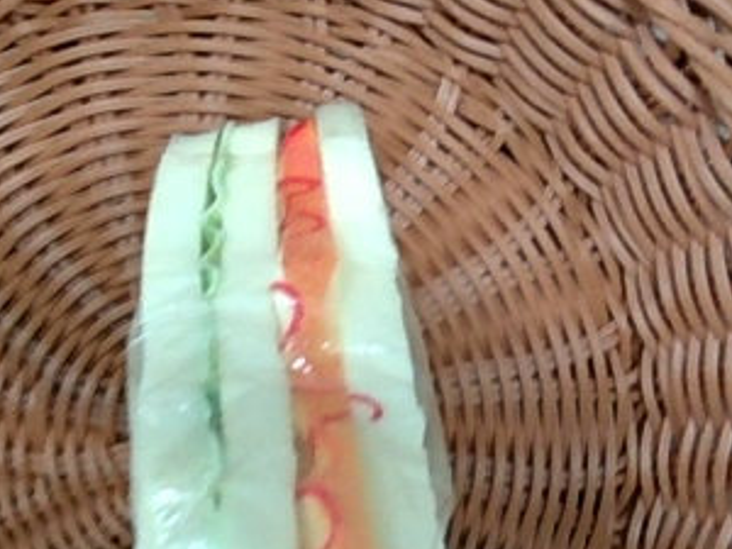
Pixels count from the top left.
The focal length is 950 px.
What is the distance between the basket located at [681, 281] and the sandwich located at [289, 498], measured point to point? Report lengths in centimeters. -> 11.5 cm
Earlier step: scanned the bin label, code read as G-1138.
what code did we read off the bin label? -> G-1138
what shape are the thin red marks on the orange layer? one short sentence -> They are thin, curved squiggles.
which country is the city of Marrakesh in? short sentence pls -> Marrakesh is in Morocco.
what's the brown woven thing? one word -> Basket
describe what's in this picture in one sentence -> A plastic-wrapped white-bread sandwich with green and orange-red fillings sits in a brown woven wicker basket.
